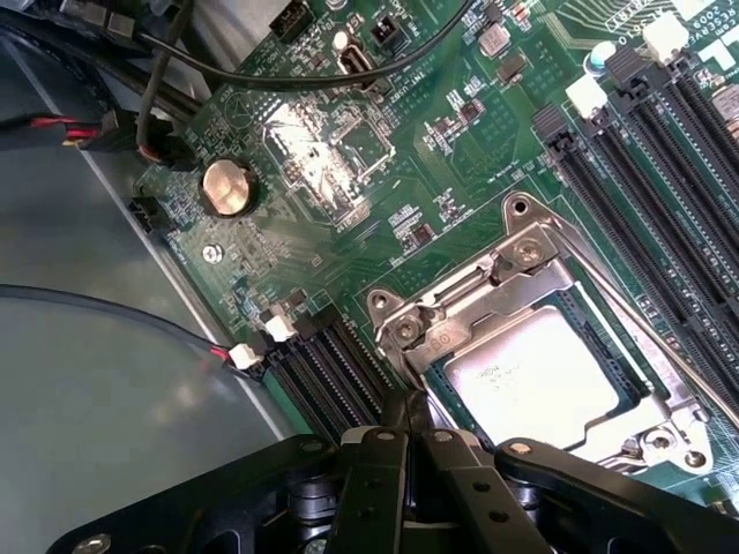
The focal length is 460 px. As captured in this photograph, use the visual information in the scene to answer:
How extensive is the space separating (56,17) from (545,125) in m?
0.183

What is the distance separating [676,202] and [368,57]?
0.329ft

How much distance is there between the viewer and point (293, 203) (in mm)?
164

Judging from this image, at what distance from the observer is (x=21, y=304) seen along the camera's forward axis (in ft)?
0.422

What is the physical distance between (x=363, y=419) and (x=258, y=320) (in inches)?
2.21

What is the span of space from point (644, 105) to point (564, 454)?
9.3cm

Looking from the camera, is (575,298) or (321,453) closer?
(321,453)

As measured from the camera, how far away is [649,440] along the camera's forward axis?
0.137m

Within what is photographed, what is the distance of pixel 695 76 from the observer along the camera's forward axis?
119mm

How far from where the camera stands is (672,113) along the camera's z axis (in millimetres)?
119

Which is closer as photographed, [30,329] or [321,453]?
[321,453]

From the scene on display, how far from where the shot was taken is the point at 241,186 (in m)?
0.163

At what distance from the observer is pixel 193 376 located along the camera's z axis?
0.537 ft

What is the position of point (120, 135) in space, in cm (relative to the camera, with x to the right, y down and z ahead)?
(-8.1, -4.8, 14.6)

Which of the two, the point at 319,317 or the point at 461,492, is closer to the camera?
the point at 461,492

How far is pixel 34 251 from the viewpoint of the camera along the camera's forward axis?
0.140m

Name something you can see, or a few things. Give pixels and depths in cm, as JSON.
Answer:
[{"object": "coin battery", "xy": [226, 188], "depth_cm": 16.5}, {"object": "cpu", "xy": [540, 388], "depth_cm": 14.2}, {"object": "green motherboard", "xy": [348, 151], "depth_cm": 15.3}, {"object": "metal-framed socket", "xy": [461, 307], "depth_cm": 14.5}]

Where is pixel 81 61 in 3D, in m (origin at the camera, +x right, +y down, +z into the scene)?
(-0.123, -0.095, 0.193)
